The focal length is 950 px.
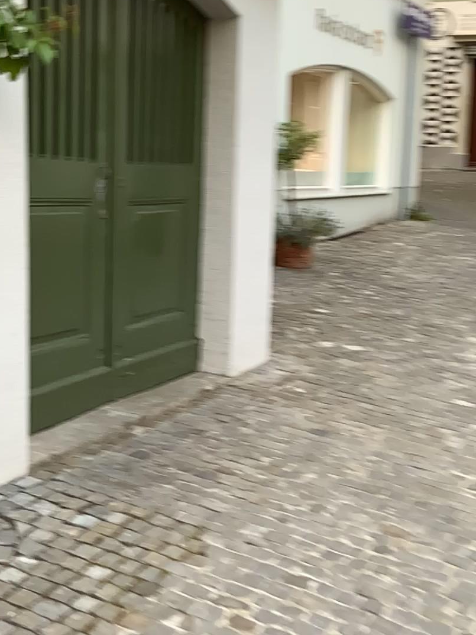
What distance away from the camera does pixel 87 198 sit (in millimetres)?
3968

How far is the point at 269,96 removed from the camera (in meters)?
4.86

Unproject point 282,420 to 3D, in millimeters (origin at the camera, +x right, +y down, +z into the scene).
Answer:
(205, 471, 4331)

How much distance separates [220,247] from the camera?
15.8ft

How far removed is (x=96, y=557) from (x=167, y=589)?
27cm

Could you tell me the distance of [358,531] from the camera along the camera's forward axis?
323 centimetres

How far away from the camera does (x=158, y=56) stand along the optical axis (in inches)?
170

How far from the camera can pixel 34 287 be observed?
3695 mm

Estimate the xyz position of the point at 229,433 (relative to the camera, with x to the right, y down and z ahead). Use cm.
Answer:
(-4, 50, 409)

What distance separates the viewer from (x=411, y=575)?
295 cm

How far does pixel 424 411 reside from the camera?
4.64m

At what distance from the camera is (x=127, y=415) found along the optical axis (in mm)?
4144

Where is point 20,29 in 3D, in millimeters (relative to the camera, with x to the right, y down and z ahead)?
(-606, -803, 2660)
